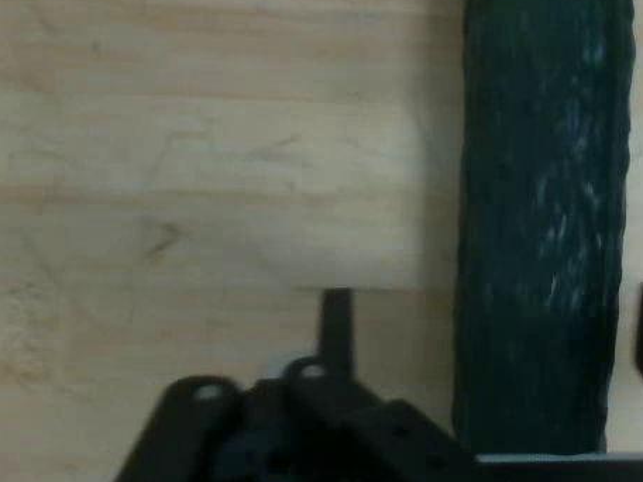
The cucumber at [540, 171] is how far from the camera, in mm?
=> 191
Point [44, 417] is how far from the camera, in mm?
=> 228
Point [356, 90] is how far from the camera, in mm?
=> 233
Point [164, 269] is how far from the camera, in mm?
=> 230
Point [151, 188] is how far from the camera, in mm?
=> 231
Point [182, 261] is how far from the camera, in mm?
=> 230
